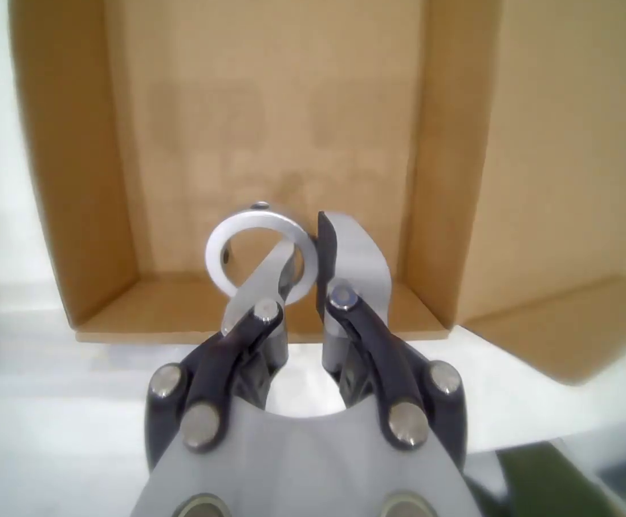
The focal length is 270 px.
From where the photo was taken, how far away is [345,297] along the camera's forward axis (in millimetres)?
88

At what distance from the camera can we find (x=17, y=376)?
23.0cm

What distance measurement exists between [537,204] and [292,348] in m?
0.197

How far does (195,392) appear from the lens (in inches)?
2.62

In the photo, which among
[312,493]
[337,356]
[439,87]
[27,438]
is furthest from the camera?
[27,438]

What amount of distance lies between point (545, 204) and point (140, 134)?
25.0cm

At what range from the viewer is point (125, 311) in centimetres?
16.6

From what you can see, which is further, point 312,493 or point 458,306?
point 458,306

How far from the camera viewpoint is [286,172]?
18.4cm

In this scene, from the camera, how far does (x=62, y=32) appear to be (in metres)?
0.123

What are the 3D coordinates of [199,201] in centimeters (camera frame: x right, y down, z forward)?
(-8.0, -3.9, 18.9)

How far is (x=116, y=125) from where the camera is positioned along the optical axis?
0.168m

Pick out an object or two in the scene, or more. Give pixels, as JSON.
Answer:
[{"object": "metal ring", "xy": [261, 225]}]

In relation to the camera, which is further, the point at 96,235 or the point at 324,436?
the point at 96,235

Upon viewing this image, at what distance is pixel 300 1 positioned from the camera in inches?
5.91

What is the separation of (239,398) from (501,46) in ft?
0.547

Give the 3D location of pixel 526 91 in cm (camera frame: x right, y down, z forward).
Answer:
(10.1, -7.8, 11.9)

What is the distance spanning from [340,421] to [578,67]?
201mm
